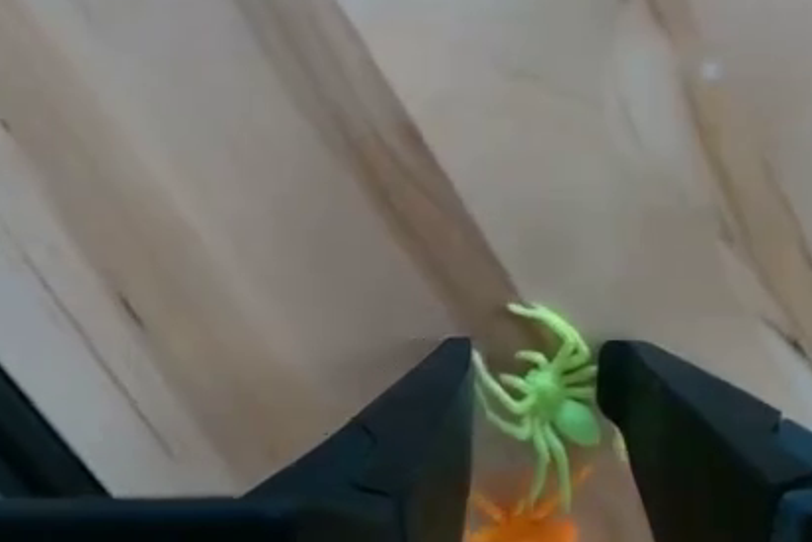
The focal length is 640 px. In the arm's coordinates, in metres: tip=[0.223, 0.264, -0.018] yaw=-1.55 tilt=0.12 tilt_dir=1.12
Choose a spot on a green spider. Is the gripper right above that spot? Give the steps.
Green spider: at (542, 398)
Spot straight below the gripper: (560, 362)
Gap right in the picture ≈ -0.003 m
Gap up in the picture ≈ -0.001 m
Picture right, in the arm's axes = (cos(yaw), sin(yaw)) = (cos(-1.55), sin(-1.55)) = (0.021, -1.000)
Picture up, in the arm's axes = (-sin(yaw), cos(yaw)) = (1.000, 0.021)
Move = gap right × picture right + gap up × picture up = -0.003 × (0.021, -1.000) + (-0.001) × (1.000, 0.021) = (-0.001, 0.003) m
Target = tip + move = (0.223, 0.264) + (-0.001, 0.003) = (0.222, 0.267) m
Length of the move = √((-0.001)² + 0.003²) = 0.003 m
Lined up (within 0.02 m)? 0.003 < 0.02, so yes
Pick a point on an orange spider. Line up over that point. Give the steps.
Orange spider: at (526, 541)
Spot straight below the gripper: (560, 362)
Gap right in the picture ≈ -0.005 m
Gap up in the picture ≈ -0.029 m
Picture right, in the arm's axes = (cos(yaw), sin(yaw)) = (cos(-1.55), sin(-1.55)) = (0.021, -1.000)
Picture up, in the arm's axes = (-sin(yaw), cos(yaw)) = (1.000, 0.021)
Move = gap right × picture right + gap up × picture up = -0.005 × (0.021, -1.000) + (-0.029) × (1.000, 0.021) = (-0.029, 0.004) m
Target = tip + move = (0.223, 0.264) + (-0.029, 0.004) = (0.194, 0.268) m
Length of the move = √((-0.029)² + 0.004²) = 0.029 m
Lined up to begin with (within 0.02 m)? 0.029 ≥ 0.02, so no
